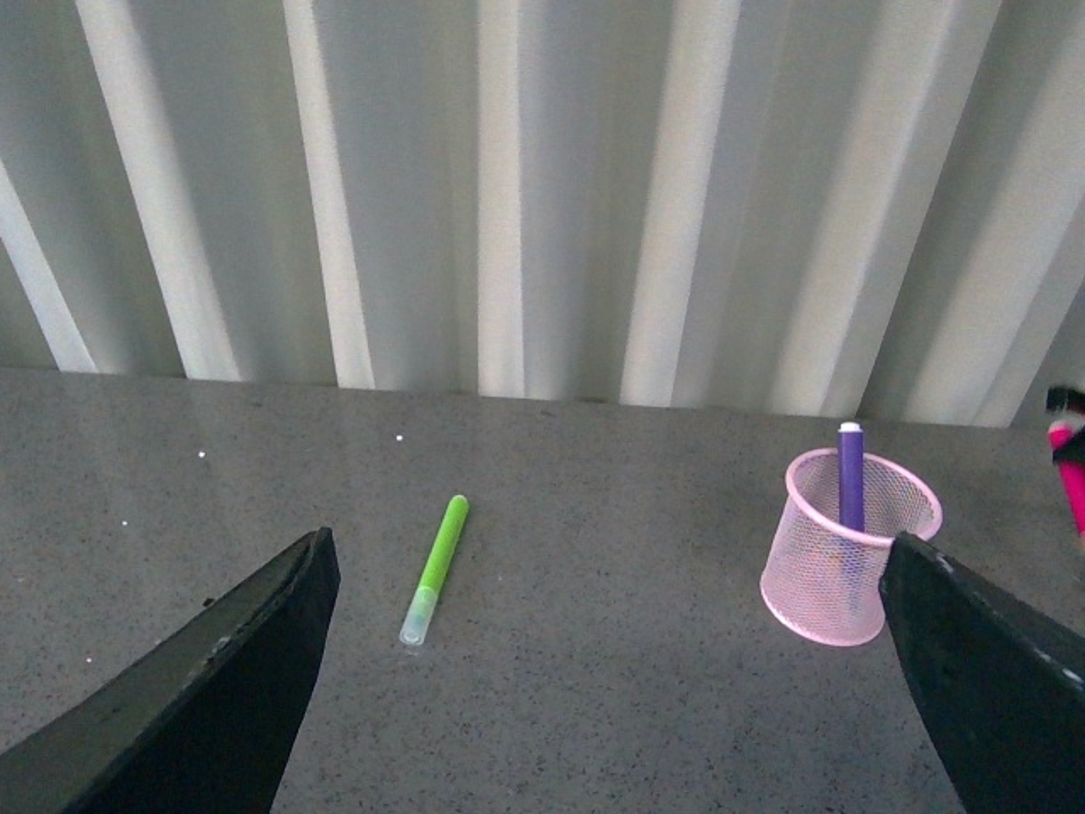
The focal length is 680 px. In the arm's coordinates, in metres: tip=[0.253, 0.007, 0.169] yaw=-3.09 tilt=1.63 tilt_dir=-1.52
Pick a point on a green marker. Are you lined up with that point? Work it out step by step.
Green marker: pixel (436, 568)
Going straight down, the gripper lands: below the picture
Error right in the picture ≈ -0.073 m
Error up in the picture ≈ 0.288 m
Picture right, in the arm's axes = (cos(yaw), sin(yaw)) = (cos(-3.09), sin(-3.09)) = (-0.999, -0.052)
Picture up, in the arm's axes = (-sin(yaw), cos(yaw)) = (0.052, -0.999)
Move = error right × picture right + error up × picture up = -0.073 × (-0.999, -0.052) + 0.288 × (0.052, -0.999) = (0.088, -0.284) m
Goal = tip + move = (0.253, 0.007) + (0.088, -0.284) = (0.341, -0.277) m
Distance to move = √(0.088² + (-0.284)²) = 0.297 m
Lined up (within 0.02 m)? 0.297 ≥ 0.02, so no
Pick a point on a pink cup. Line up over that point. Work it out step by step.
Pink cup: pixel (840, 546)
Going straight down, the gripper lands: below the picture
Error right in the picture ≈ 0.170 m
Error up in the picture ≈ 0.233 m
Picture right, in the arm's axes = (cos(yaw), sin(yaw)) = (cos(-3.09), sin(-3.09)) = (-0.999, -0.052)
Picture up, in the arm's axes = (-sin(yaw), cos(yaw)) = (0.052, -0.999)
Move = error right × picture right + error up × picture up = 0.170 × (-0.999, -0.052) + 0.233 × (0.052, -0.999) = (-0.158, -0.242) m
Goal = tip + move = (0.253, 0.007) + (-0.158, -0.242) = (0.095, -0.235) m
Distance to move = √((-0.158)² + (-0.242)²) = 0.289 m
Lined up before moving (within 0.02 m)? 0.289 ≥ 0.02, so no
